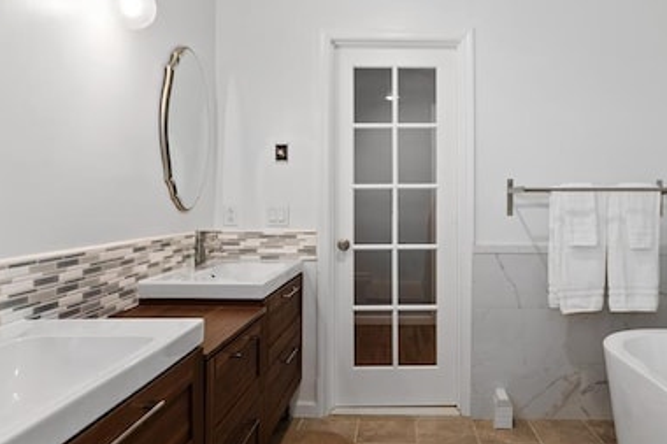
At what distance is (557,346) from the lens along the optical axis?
8.88ft

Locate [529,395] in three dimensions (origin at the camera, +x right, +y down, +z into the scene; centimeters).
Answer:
(110, 97, 274)

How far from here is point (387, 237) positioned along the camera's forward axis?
2928 millimetres

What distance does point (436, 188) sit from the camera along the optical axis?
288 centimetres

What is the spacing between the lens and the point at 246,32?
2.88 m

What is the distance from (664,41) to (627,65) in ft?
0.84

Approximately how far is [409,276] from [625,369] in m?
1.30

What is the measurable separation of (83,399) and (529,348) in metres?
2.36

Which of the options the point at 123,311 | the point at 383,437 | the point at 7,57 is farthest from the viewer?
the point at 383,437

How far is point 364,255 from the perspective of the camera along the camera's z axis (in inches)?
116

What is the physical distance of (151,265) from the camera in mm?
2229

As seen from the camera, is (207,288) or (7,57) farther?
(207,288)

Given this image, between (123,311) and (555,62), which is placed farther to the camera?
(555,62)

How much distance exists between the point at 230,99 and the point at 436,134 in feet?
3.82

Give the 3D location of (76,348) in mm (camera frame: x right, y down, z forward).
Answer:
(-626, 312, 1386)

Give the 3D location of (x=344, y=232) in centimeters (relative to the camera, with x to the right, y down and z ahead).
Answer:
(8, 6, 294)

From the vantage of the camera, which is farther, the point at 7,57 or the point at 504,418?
the point at 504,418

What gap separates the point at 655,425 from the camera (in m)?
1.66

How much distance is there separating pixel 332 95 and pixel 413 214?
0.81 metres

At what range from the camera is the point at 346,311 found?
294cm

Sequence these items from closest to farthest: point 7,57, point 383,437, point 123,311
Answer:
point 7,57 < point 123,311 < point 383,437

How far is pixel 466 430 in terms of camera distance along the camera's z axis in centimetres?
265

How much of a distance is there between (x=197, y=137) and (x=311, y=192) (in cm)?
65
